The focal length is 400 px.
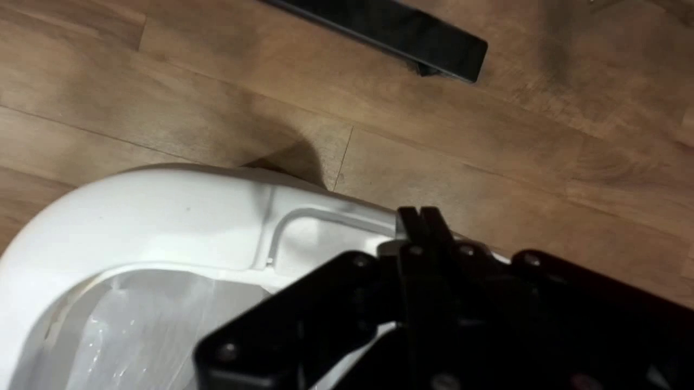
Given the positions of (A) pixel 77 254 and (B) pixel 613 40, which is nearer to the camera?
(A) pixel 77 254

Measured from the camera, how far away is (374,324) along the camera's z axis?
126 mm

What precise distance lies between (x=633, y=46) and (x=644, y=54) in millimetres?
37

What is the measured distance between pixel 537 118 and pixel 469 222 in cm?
26.4

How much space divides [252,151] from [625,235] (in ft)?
2.792

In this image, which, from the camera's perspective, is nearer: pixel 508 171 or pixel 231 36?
pixel 231 36

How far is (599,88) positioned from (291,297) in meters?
0.980

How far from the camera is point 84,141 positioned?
674mm

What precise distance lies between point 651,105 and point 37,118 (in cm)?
122.1

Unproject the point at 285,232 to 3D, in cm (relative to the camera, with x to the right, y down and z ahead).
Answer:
(-2.9, 1.7, 18.3)

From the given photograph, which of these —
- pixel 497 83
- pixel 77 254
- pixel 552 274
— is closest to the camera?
pixel 552 274

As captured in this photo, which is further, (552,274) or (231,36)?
(231,36)

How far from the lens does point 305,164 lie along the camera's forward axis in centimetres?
75.3

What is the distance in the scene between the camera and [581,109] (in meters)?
0.860

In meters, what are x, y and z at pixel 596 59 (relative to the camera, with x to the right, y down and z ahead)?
(0.533, -0.293, 0.854)

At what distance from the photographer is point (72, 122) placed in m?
0.668

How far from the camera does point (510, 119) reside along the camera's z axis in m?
0.827

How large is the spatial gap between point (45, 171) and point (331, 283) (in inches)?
29.62

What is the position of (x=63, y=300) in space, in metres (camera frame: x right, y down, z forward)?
(-0.125, 0.046, 0.174)

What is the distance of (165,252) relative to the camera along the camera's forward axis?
0.545ft

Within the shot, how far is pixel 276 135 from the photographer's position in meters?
0.737

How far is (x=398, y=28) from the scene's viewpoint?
71.6 centimetres

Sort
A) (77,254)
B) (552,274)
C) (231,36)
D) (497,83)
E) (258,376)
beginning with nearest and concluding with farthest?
(258,376) → (552,274) → (77,254) → (231,36) → (497,83)
